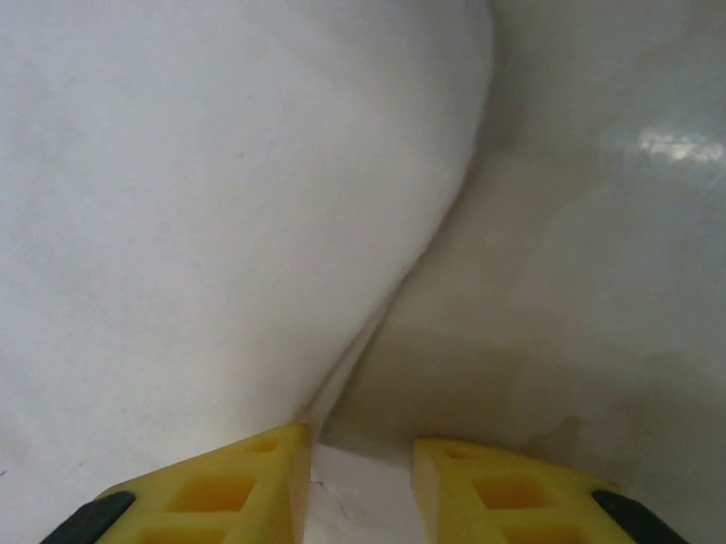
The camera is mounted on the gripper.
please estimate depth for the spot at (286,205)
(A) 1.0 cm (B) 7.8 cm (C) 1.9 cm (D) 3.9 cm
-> (B)
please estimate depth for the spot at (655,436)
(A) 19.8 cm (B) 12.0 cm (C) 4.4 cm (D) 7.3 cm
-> (D)
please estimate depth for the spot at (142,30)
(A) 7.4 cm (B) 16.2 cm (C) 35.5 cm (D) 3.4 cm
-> (A)
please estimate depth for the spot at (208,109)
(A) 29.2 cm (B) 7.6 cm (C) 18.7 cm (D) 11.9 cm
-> (B)
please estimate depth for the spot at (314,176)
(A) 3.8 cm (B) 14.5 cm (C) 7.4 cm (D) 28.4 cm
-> (C)
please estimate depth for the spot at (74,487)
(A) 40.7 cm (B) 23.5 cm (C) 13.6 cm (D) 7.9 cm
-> (C)
